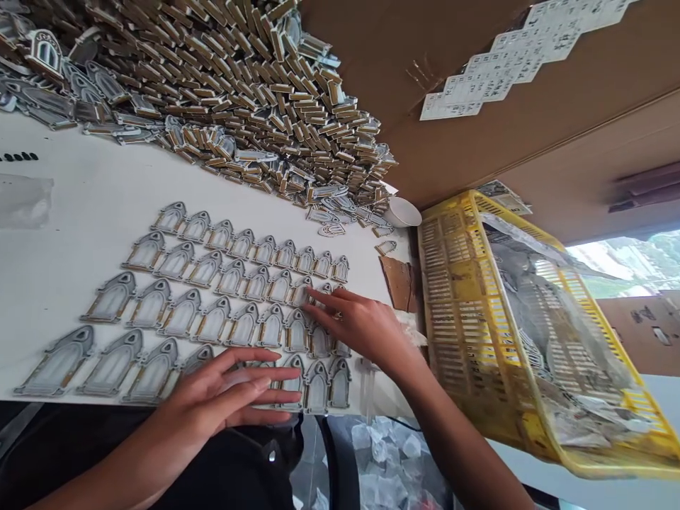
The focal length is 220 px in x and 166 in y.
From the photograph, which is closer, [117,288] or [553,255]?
[117,288]

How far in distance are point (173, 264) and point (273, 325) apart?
0.178 metres

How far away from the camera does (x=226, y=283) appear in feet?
0.957

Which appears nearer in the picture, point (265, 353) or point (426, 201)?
point (265, 353)

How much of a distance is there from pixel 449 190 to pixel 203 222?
22.47 inches

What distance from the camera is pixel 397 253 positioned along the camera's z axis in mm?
596

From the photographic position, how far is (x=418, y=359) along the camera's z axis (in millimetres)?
295

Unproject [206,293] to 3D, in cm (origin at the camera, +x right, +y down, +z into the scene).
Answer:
(-17.6, 6.9, 26.6)

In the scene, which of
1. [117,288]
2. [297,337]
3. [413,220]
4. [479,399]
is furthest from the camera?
[413,220]

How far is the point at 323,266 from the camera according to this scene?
42.4 cm

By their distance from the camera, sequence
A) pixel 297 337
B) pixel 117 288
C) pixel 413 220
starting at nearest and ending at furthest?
pixel 117 288
pixel 297 337
pixel 413 220

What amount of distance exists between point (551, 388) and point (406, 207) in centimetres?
49.1

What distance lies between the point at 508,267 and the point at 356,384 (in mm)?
712

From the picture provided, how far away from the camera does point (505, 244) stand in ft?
2.704

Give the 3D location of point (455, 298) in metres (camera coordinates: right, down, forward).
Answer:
(0.209, 0.110, 0.484)

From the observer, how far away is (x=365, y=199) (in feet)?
1.777

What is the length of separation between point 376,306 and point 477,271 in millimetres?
256

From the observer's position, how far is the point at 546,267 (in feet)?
2.524

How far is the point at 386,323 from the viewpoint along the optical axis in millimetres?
303

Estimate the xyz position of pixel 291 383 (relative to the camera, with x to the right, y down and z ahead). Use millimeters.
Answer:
(-64, 223, 285)

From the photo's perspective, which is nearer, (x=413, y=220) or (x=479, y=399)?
(x=479, y=399)

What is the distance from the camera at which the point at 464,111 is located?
0.426 metres

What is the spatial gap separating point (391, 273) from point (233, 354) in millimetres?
389
